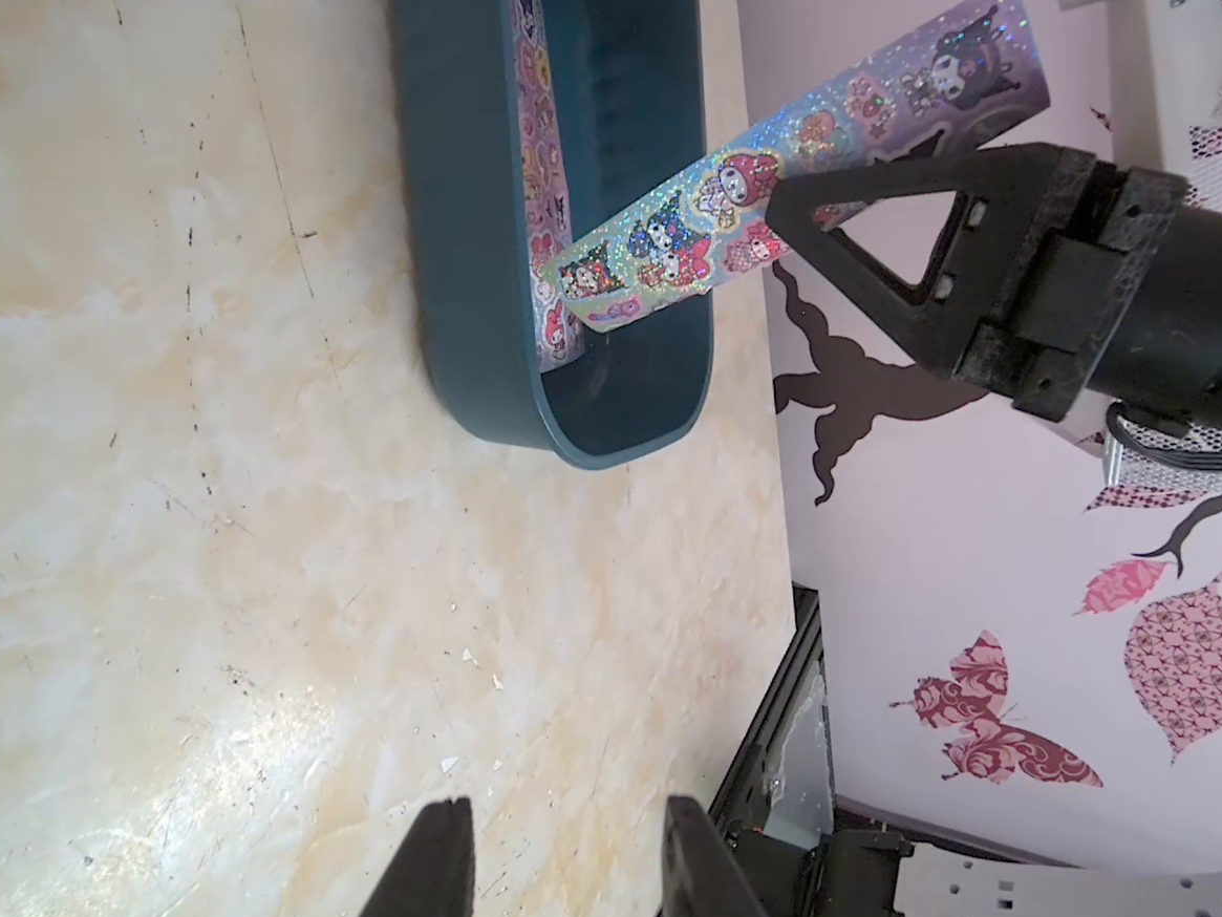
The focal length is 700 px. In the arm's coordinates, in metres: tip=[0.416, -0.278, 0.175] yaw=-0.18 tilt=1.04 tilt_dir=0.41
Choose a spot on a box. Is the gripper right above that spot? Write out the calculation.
Box: at (465, 169)
Where the gripper would land: (68, 663)
Offset right in the picture ≈ 0.104 m
Offset up in the picture ≈ 0.147 m
Picture right, in the arm's axes = (cos(yaw), sin(yaw)) = (cos(-0.18), sin(-0.18)) = (0.984, -0.179)
Picture up, in the arm's axes = (-sin(yaw), cos(yaw)) = (0.179, 0.984)
Move = offset right × picture right + offset up × picture up = 0.104 × (0.984, -0.179) + 0.147 × (0.179, 0.984) = (0.129, 0.126) m
New position = tip + move = (0.416, -0.278) + (0.129, 0.126) = (0.545, -0.152) m
Length of the move = √(0.129² + 0.126²) = 0.180 m
Lined up (within 0.02 m)? 0.180 ≥ 0.02, so no
